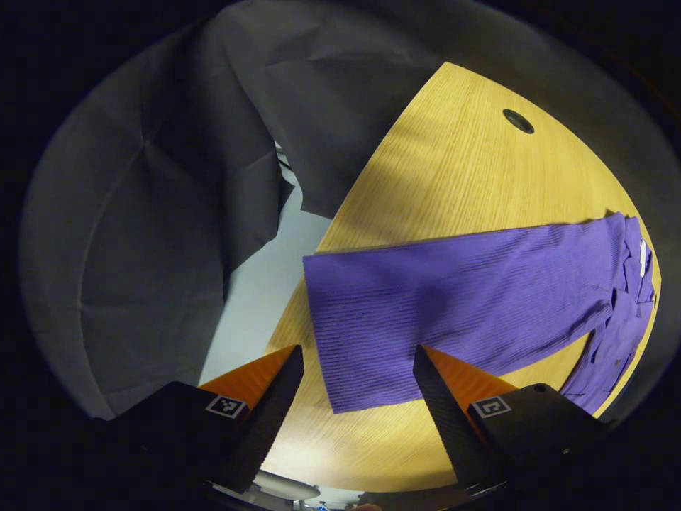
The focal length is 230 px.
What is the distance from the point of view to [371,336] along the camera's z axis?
15.6cm

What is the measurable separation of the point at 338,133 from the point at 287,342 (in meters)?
0.490

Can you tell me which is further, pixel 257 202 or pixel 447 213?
pixel 257 202

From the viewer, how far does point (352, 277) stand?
0.164 meters

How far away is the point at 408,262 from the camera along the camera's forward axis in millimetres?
166

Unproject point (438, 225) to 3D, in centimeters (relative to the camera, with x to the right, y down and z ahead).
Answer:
(8.0, -2.9, 17.4)

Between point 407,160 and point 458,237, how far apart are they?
0.091 m

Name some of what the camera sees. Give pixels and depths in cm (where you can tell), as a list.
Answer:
- sleeve (601, 376)
- wooden bench (462, 170): 18.4 cm

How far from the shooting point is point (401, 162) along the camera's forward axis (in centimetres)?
18.5

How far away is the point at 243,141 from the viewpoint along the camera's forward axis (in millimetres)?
493

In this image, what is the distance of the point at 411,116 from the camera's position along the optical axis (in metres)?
0.197

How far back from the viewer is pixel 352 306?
16.1cm

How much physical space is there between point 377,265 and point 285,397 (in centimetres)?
12.0

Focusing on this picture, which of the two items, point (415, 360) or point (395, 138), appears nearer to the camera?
point (415, 360)

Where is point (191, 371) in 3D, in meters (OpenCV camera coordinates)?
(-0.667, 0.560, 0.707)

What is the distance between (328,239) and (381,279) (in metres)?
0.053

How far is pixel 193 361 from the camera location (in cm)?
70.6

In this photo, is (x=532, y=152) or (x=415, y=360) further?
(x=532, y=152)
